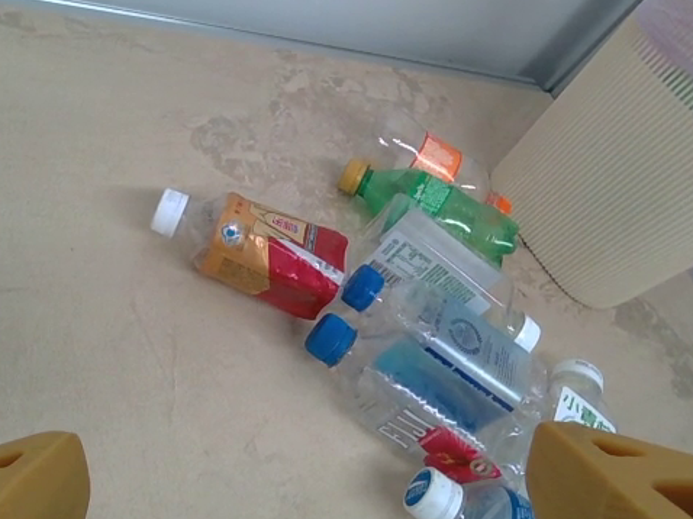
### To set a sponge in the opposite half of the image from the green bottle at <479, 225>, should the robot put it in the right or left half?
left

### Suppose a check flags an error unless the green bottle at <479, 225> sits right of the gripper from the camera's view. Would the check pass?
yes

